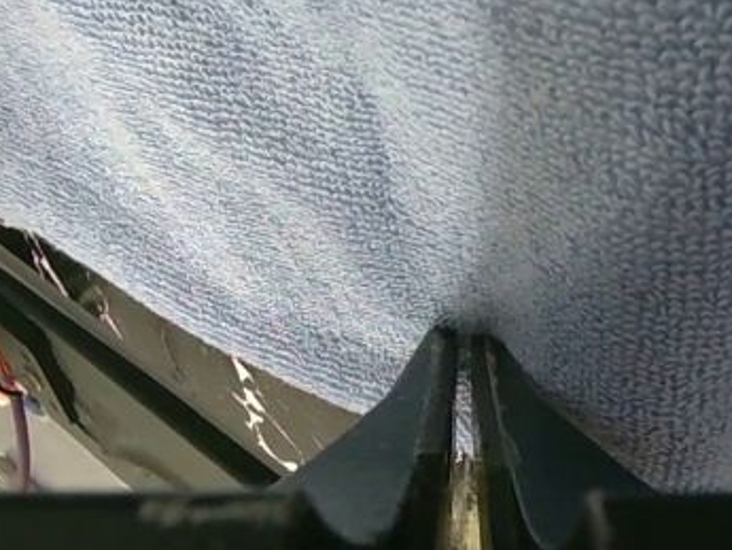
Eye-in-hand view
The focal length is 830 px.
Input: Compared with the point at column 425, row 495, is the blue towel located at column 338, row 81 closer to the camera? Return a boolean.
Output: False
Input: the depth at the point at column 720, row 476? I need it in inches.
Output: It's about 4.7 inches away.
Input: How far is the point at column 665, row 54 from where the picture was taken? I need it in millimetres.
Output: It's about 75 millimetres away.
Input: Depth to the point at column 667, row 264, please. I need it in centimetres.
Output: About 9.2 centimetres from the camera.
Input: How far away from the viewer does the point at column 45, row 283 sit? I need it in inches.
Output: Approximately 14.0 inches.
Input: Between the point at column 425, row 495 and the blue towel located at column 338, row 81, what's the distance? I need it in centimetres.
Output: Looks like 5.8 centimetres.
